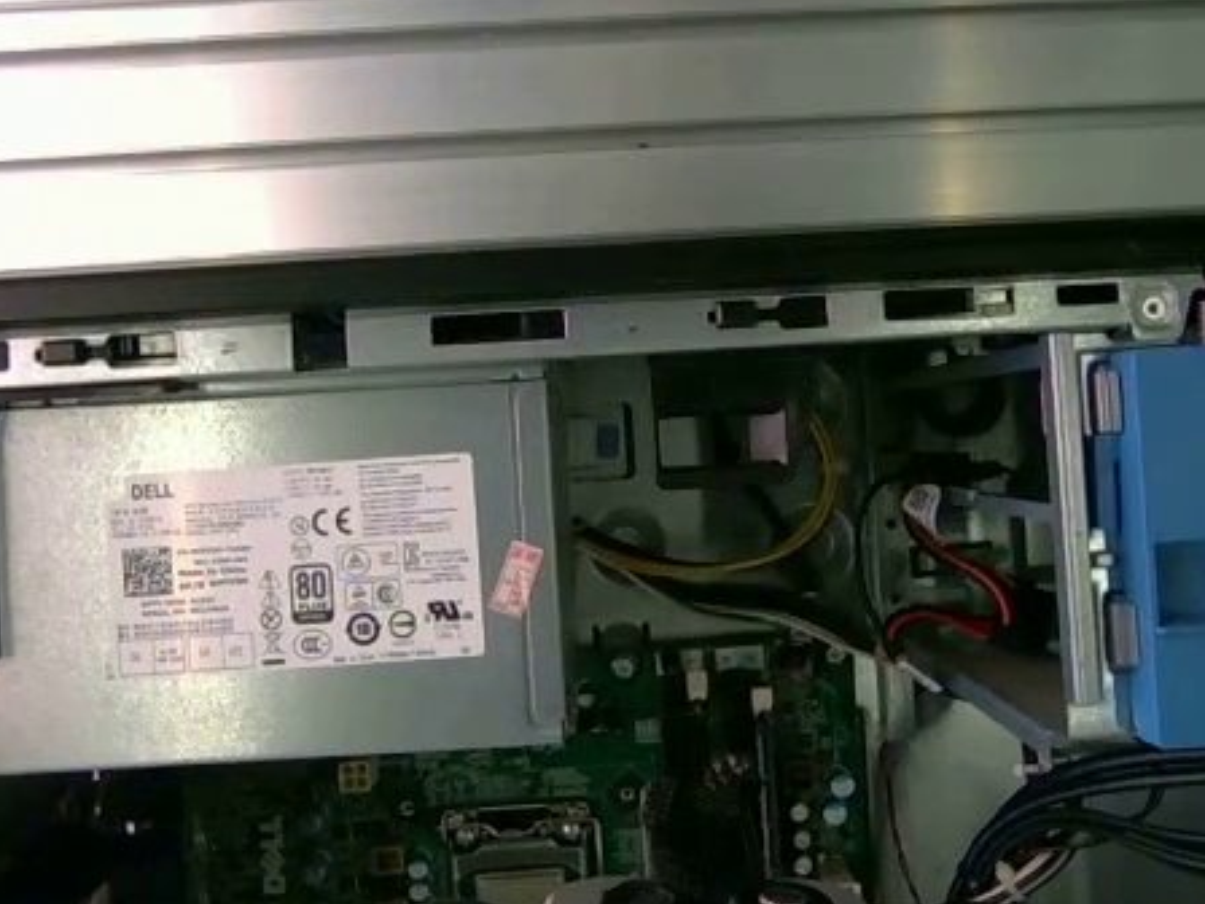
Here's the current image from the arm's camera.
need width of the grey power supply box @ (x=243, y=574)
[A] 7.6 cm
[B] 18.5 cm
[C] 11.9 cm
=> A
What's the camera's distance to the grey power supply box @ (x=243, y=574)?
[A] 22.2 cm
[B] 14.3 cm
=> A
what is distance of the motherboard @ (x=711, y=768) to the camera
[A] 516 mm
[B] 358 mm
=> B
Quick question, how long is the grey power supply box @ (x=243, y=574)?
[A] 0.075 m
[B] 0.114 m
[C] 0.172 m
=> B
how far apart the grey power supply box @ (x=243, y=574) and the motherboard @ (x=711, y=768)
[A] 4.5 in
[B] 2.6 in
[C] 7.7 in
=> C
